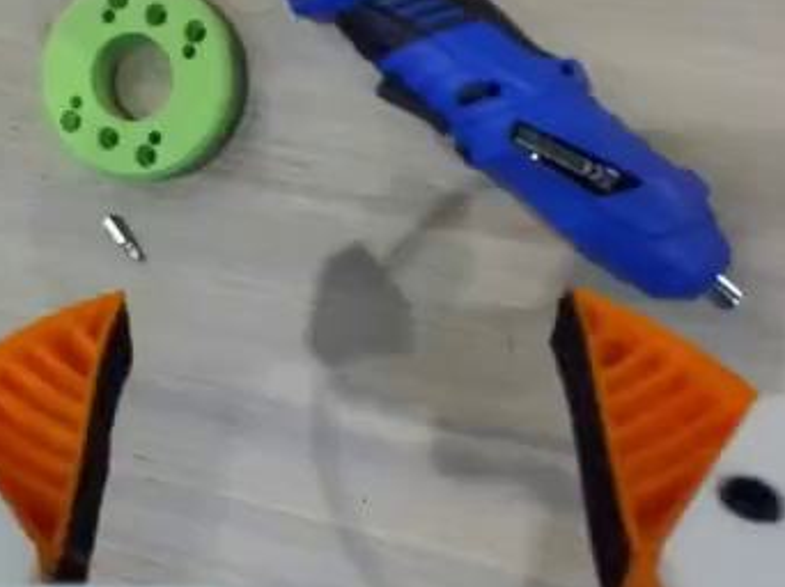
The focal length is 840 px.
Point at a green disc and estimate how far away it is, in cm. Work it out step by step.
Location: (136, 10)
Opposite edges: (42, 77), (242, 77)
Size in pixels = 242 − 42 = 200 px
Actual size ≈ 9.0 cm
Depth = focal length × actual size / size in pixels = 840 × 9.0 / 200 = 37.8 cm
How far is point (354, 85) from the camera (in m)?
0.366
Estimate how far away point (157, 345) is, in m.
0.394
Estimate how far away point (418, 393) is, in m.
0.372
